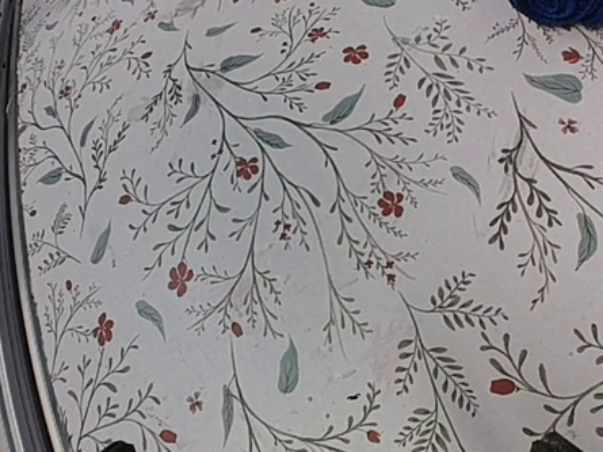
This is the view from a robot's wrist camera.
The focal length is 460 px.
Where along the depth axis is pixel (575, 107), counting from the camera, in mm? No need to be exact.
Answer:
Close to 207 mm.
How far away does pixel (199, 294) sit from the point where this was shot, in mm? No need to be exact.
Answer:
Depth: 245 mm.
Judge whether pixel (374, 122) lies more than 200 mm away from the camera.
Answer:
yes
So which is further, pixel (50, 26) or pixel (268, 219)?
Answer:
Pixel (50, 26) is the farther one.
